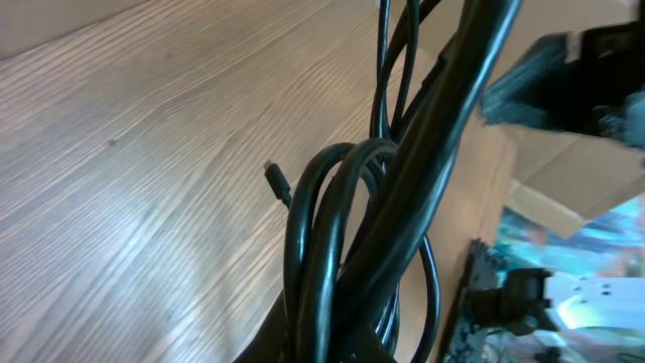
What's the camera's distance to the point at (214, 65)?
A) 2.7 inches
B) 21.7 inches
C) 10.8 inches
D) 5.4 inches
B) 21.7 inches
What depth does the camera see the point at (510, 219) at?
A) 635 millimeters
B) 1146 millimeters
B) 1146 millimeters
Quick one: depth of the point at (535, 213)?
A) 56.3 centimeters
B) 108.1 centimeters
B) 108.1 centimeters
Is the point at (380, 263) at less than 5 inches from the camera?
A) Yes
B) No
A) Yes
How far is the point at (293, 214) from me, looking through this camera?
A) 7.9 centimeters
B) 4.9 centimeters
A) 7.9 centimeters
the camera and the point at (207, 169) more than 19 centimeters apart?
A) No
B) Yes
B) Yes
